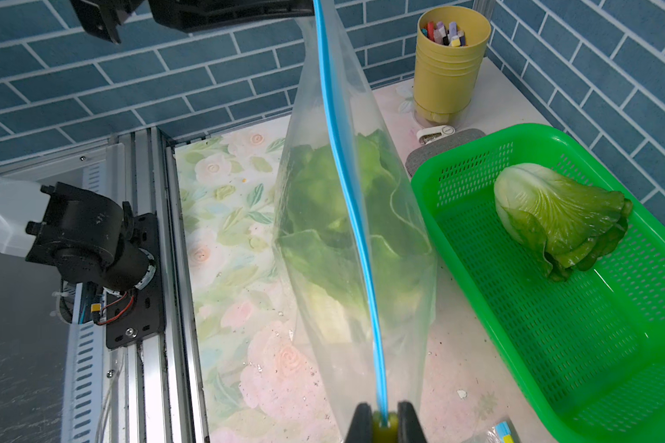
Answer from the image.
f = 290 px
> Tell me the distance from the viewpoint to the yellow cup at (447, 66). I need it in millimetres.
464mm
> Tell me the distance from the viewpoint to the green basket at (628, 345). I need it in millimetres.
399mm
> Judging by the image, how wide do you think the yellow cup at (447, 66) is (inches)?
4.2in
